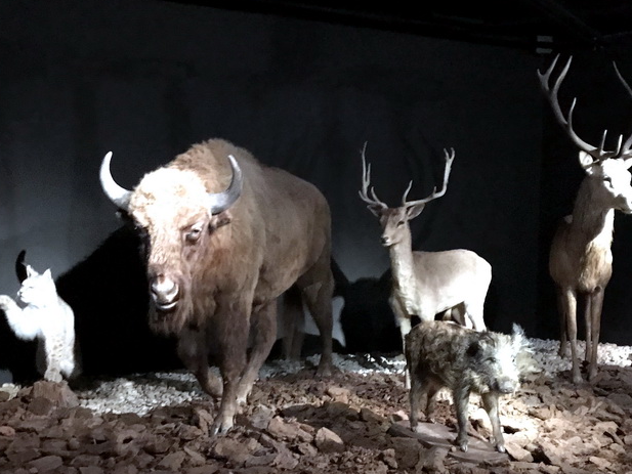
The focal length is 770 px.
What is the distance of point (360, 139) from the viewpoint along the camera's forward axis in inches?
262

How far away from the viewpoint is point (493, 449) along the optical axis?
3684mm

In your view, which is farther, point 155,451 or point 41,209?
point 41,209

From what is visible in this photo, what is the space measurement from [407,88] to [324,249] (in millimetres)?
1974

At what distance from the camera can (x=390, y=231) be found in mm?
5134

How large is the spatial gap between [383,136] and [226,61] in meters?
1.48

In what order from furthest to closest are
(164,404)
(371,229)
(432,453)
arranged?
(371,229)
(164,404)
(432,453)

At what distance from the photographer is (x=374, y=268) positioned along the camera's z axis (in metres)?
6.78

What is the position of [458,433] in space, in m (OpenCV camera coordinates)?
(0.70, 0.97, 3.70)

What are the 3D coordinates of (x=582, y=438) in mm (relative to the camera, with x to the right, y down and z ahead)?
(1427, 1079, 3980)

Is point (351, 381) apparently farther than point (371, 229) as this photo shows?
No

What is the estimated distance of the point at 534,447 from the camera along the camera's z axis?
12.2 ft

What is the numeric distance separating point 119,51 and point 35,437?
2.99 m

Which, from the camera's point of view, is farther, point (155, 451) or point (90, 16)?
point (90, 16)

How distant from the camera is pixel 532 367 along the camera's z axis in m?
3.82

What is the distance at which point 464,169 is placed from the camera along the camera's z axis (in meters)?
7.06

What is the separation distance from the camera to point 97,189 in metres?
5.79

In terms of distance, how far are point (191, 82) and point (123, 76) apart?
50 centimetres

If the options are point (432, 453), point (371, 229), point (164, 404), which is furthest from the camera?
point (371, 229)

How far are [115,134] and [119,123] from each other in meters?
0.09

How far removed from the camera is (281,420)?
4126 millimetres

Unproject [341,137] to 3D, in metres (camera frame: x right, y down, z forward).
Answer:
(0.22, -0.84, 6.61)

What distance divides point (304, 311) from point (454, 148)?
2.05m
